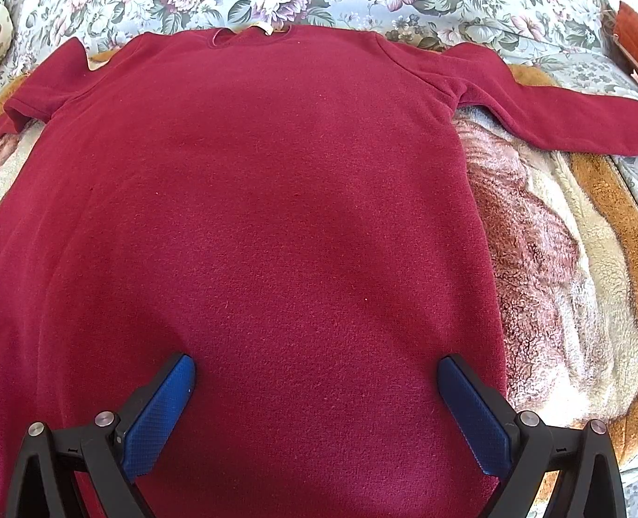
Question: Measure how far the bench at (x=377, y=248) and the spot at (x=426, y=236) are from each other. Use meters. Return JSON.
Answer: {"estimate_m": null}

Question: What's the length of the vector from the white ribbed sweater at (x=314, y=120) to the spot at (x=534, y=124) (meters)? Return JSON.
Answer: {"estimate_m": null}

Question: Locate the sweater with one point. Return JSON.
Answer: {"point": [254, 234]}

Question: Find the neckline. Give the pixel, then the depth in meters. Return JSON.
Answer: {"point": [254, 31], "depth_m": 0.261}

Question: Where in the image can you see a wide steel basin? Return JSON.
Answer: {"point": null}

